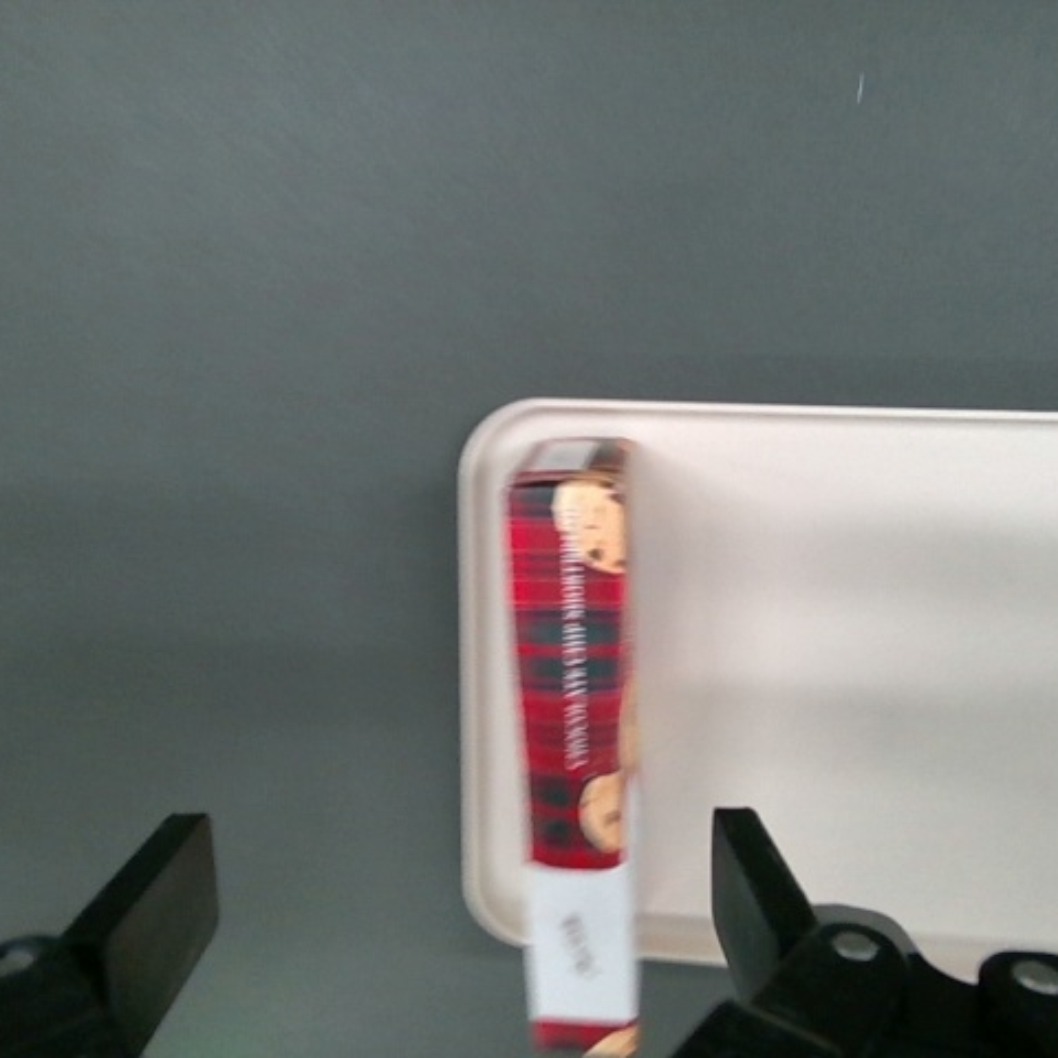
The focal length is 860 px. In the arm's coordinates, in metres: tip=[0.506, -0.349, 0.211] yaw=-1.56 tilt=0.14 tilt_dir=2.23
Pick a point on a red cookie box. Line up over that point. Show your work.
Red cookie box: at (574, 737)
Where the gripper would land: (515, 629)
Error right in the picture ≈ 0.018 m
Error up in the picture ≈ -0.035 m
Picture right, in the arm's axes = (cos(yaw), sin(yaw)) = (cos(-1.56), sin(-1.56)) = (0.011, -1.000)
Picture up, in the arm's axes = (-sin(yaw), cos(yaw)) = (1.000, 0.011)
Move = error right × picture right + error up × picture up = 0.018 × (0.011, -1.000) + (-0.035) × (1.000, 0.011) = (-0.035, -0.018) m
Goal = tip + move = (0.506, -0.349) + (-0.035, -0.018) = (0.471, -0.367) m
Length of the move = √((-0.035)² + (-0.018)²) = 0.039 m
Lined up before the move (within 0.02 m)? 0.039 ≥ 0.02, so no
